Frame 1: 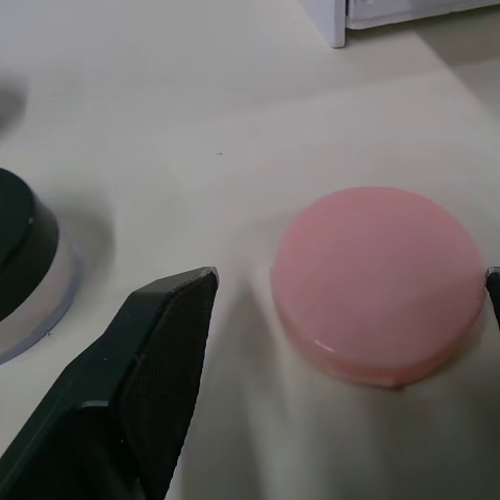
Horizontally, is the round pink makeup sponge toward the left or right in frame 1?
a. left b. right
b

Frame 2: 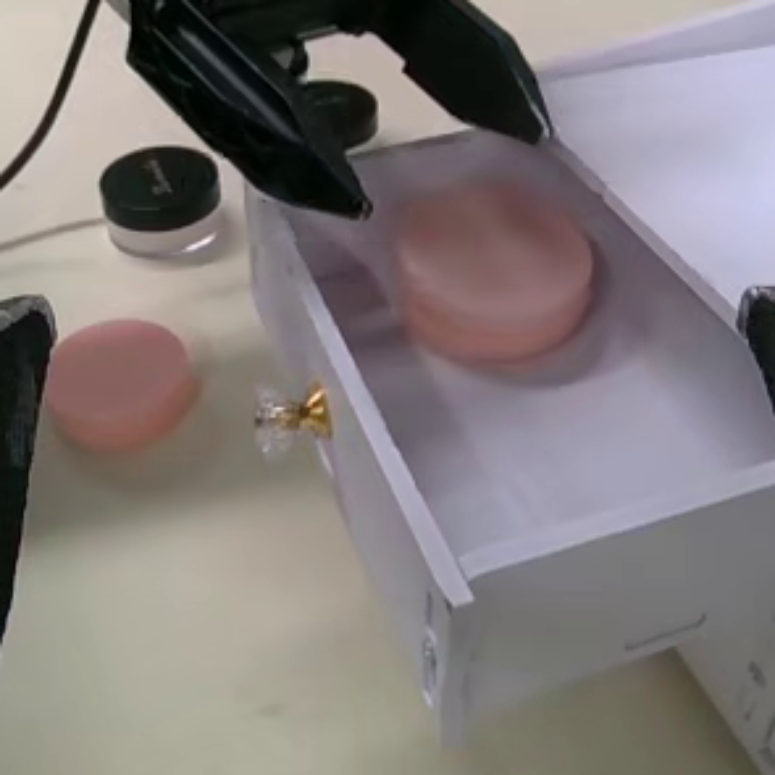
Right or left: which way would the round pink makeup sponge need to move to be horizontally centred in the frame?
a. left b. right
b

